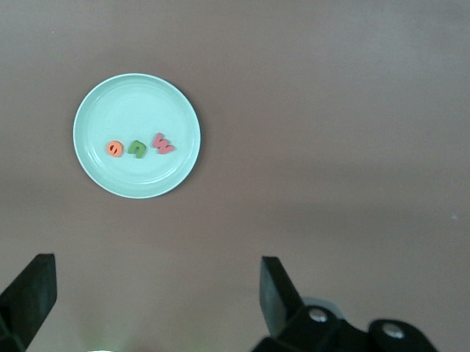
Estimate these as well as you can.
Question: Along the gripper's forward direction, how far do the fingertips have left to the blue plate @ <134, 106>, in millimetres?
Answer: 400 millimetres

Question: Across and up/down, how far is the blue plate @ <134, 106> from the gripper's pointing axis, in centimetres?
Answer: left: 6.4 centimetres, then up: 6.3 centimetres

